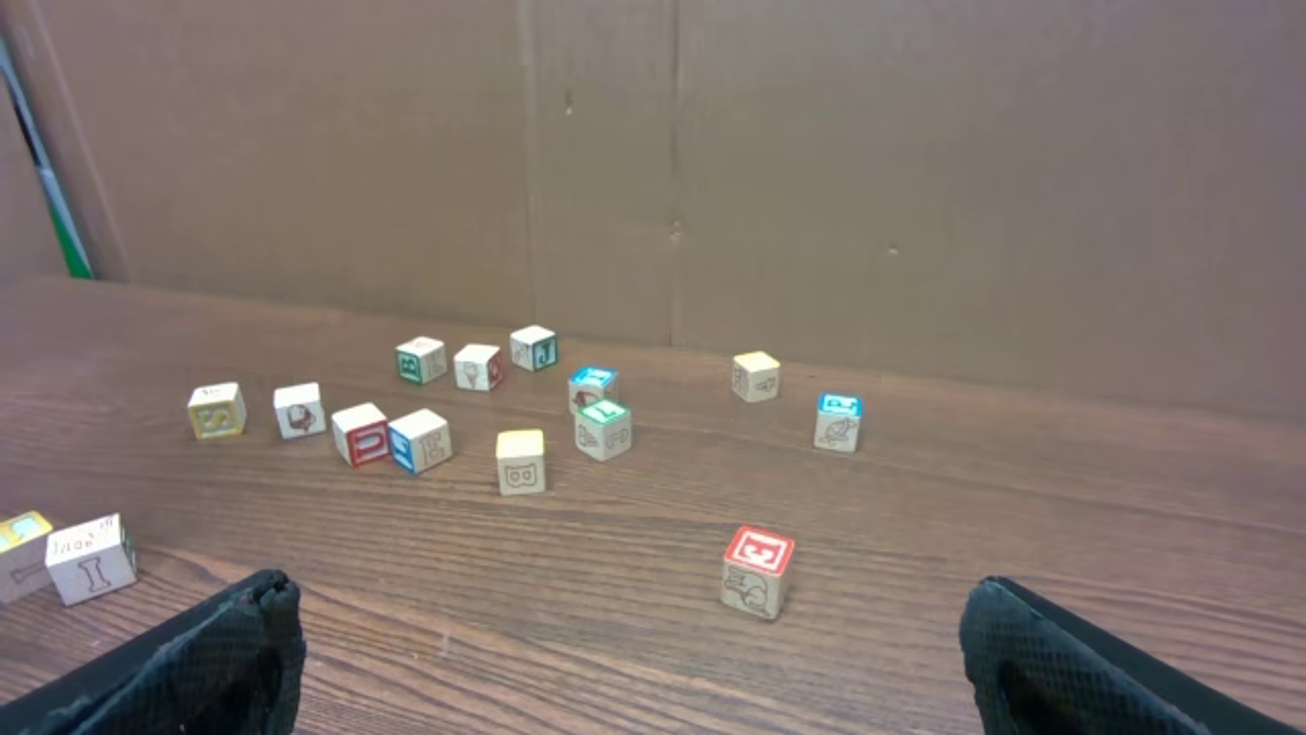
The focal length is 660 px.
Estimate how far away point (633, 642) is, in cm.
32.2
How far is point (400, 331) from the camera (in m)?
0.690
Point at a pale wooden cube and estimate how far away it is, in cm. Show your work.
Pixel: (88, 550)
Edge pixels: (79, 526), (102, 593)
Size in the image = sqrt((102 - 79)^2 + (593 - 526)^2) = 71 px
True size ≈ 3.8 cm
Distance from the camera = focal length * true size / size in the image = 660 * 3.8 / 71 = 35.3 cm
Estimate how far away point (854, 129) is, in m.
0.534
